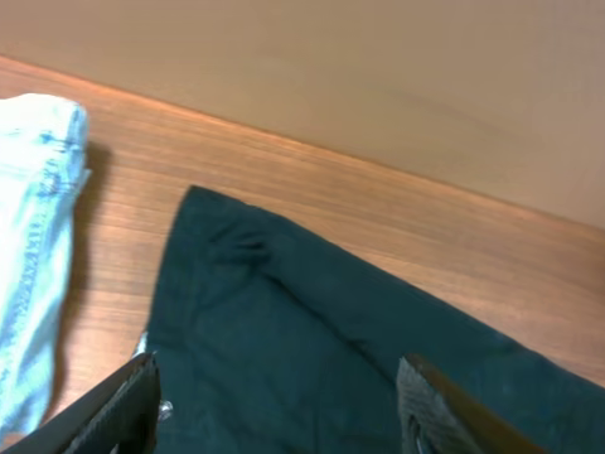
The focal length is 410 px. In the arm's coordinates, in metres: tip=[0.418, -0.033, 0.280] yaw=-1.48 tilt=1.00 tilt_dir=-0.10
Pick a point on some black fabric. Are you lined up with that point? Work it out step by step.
Black fabric: at (288, 325)
Where the gripper would land if lowered straight down: (178, 434)
Error right in the image: about 0.095 m
Error up in the image: about 0.102 m
Image right, in the arm's axes = (cos(yaw), sin(yaw)) = (cos(-1.48), sin(-1.48)) = (0.091, -0.996)
Image up, in the arm's axes = (-sin(yaw), cos(yaw)) = (0.996, 0.091)
Move = error right * image right + error up * image up = 0.095 * (0.091, -0.996) + 0.102 * (0.996, 0.091) = (0.110, -0.085) m
Goal = tip + move = (0.418, -0.033) + (0.110, -0.085) = (0.528, -0.118) m
Distance to move = sqrt(0.110^2 + (-0.085)^2) = 0.139 m
Lined up (within 0.02 m)? 0.139 >= 0.02, so no
